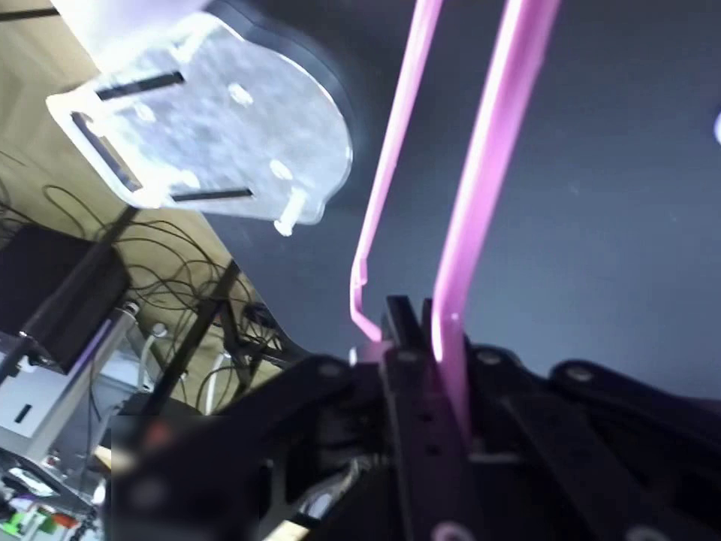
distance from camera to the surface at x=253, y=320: 214.9 cm.
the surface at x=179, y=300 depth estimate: 226.9 cm.
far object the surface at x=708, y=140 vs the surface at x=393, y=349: The surface at x=708, y=140.
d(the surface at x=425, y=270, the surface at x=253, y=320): 171.3 cm.
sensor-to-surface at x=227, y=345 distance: 209.3 cm.
